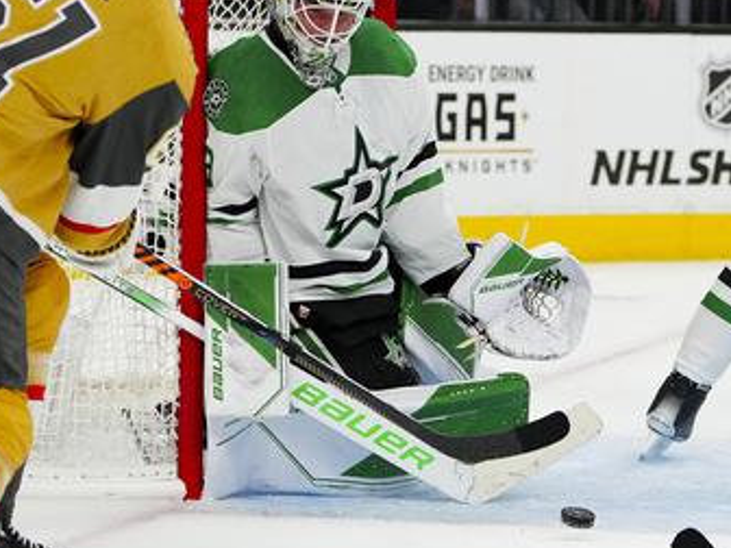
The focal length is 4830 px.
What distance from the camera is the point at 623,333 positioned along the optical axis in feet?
40.1

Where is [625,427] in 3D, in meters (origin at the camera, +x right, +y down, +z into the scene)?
(0.51, 0.30, 9.55)

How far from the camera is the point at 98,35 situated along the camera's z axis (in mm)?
5632

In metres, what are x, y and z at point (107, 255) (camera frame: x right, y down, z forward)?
(-0.33, -0.02, 6.25)

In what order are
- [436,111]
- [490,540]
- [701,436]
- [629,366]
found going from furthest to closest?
[436,111] > [629,366] > [701,436] > [490,540]

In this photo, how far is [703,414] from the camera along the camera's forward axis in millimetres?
9963

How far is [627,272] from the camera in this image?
14.8 m

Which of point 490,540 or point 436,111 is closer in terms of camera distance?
point 490,540

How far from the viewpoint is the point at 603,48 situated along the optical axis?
15.4 metres

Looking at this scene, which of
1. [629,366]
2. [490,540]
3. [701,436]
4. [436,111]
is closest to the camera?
[490,540]

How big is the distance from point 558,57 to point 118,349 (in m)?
7.22

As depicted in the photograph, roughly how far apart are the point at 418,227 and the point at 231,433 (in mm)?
662

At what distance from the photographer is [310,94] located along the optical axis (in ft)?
26.2

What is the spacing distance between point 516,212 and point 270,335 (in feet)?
25.6

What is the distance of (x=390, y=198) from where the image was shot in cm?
825

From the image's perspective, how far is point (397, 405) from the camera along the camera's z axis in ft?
26.2

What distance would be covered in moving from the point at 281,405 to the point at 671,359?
3.92 m

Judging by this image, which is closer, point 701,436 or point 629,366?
point 701,436

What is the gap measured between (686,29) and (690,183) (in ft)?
1.64

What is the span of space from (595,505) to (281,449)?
523 mm

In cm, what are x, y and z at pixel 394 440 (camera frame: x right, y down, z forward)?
(5, 26, 758)

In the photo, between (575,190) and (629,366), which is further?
(575,190)

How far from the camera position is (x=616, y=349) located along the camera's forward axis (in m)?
11.7
